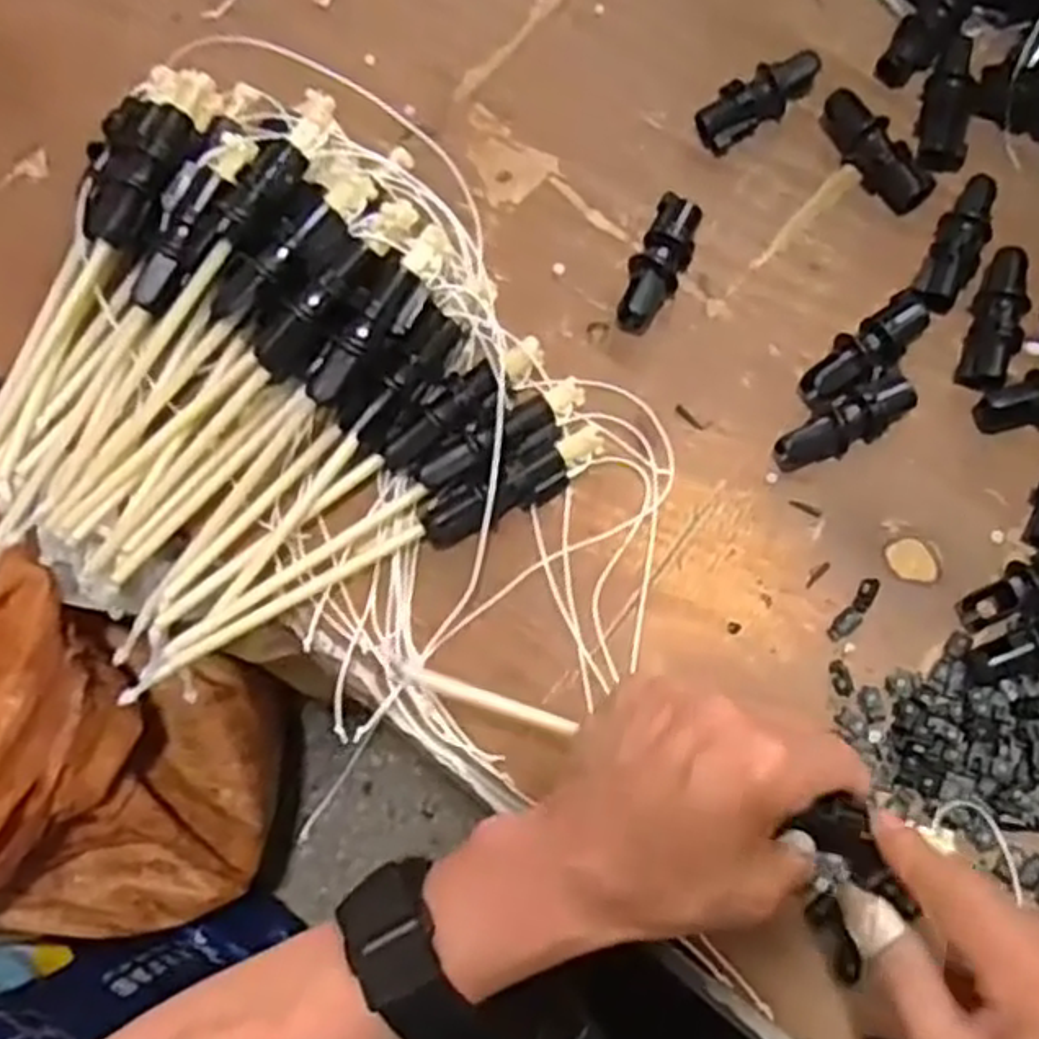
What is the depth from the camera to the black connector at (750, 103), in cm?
49.7
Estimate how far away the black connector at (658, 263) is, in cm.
47.3
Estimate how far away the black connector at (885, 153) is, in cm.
49.0
